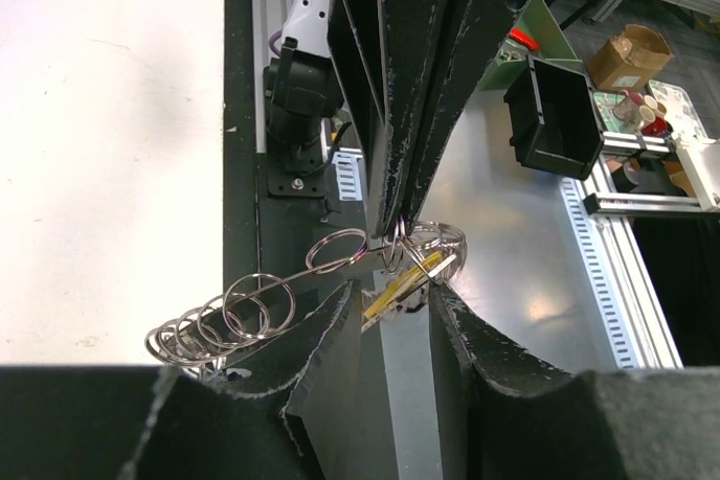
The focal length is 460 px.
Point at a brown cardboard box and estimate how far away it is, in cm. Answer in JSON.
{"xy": [632, 56], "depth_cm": 219.0}
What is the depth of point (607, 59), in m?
2.245
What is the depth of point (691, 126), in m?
2.518
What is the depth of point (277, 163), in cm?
55.0
